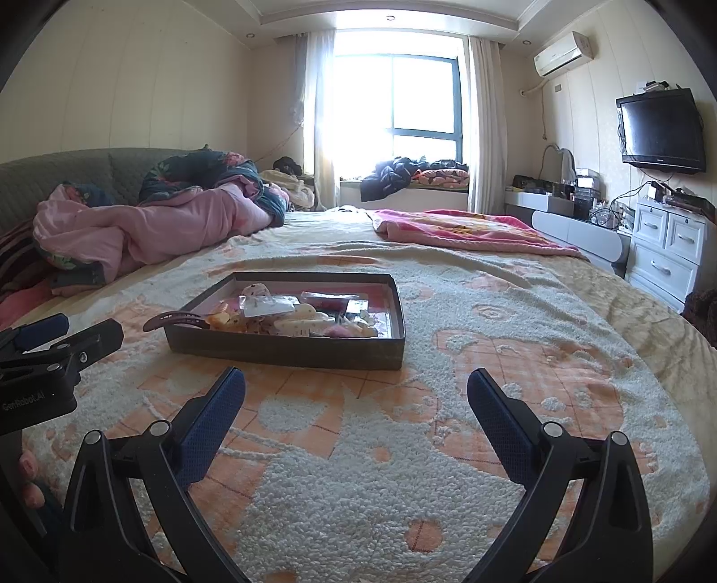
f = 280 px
The spot at (422, 150) sits 3.02 metres from the camera.
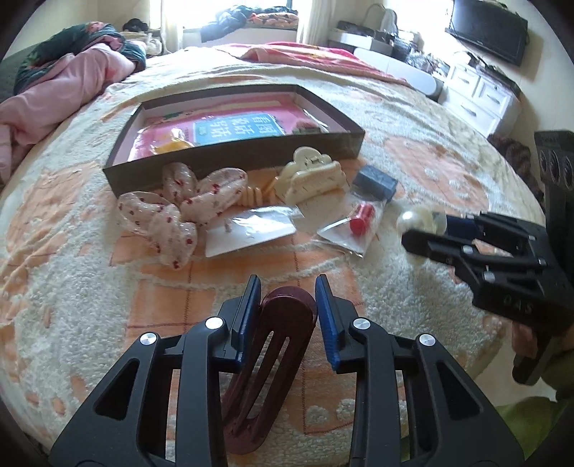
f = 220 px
The spot at (108, 322) sits 0.11 metres from the camera.
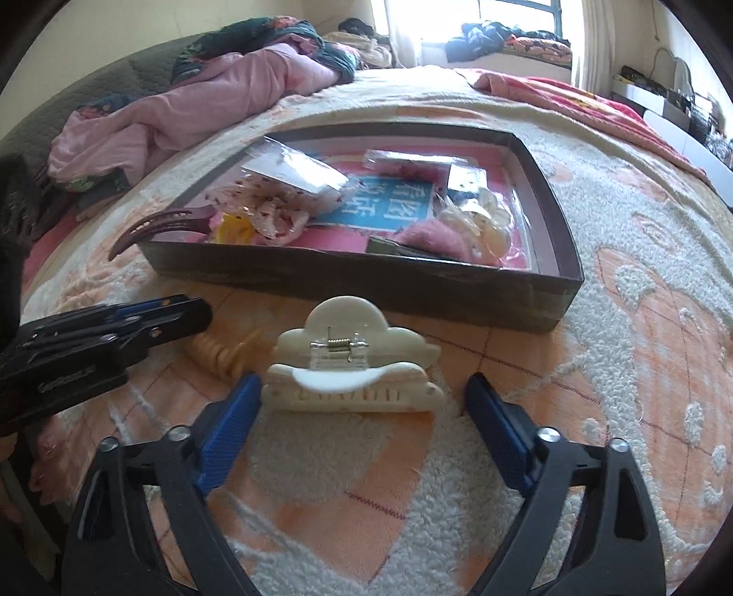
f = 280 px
The spot at (203, 173) sits 0.39 metres from the camera.
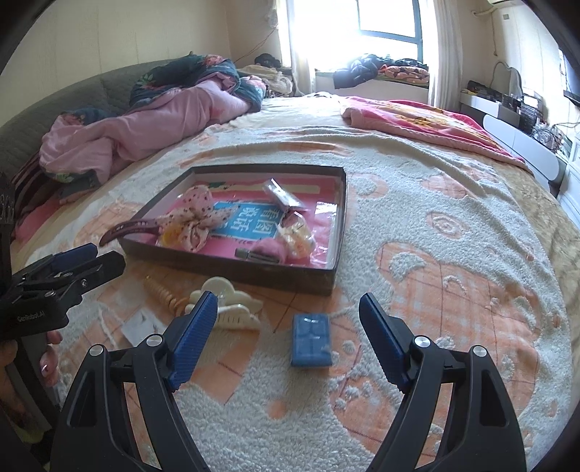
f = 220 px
The spot at (447, 101) sits 1.69 metres from the camera.
